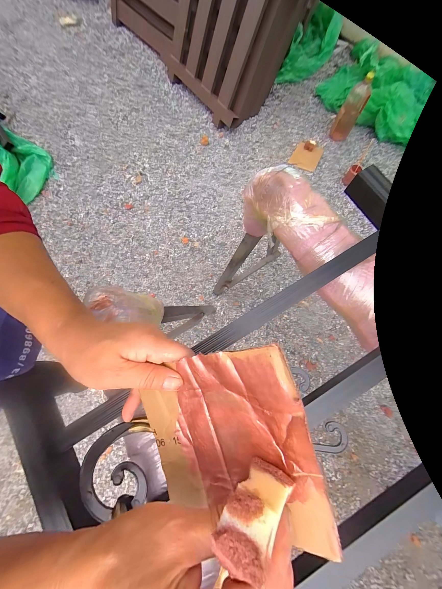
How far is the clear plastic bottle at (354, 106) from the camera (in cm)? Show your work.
Edges: (373, 71), (334, 141)
Actual size ~ 43.4 cm
Size in pixels = sqrt((373 - 334)**2 + (141 - 71)**2) = 80 px
Focal length ~ 210 px
Depth = focal length * actual size / size in pixels = 210 * 43.4 / 80 = 113.9 cm
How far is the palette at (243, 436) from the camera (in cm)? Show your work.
Edges: (273, 344), (335, 562)
Actual size ~ 19.6 cm
Size in pixels = sqrt((335 - 273)**2 + (562 - 344)**2) = 227 px
Depth = focal length * actual size / size in pixels = 210 * 19.6 / 227 = 18.1 cm
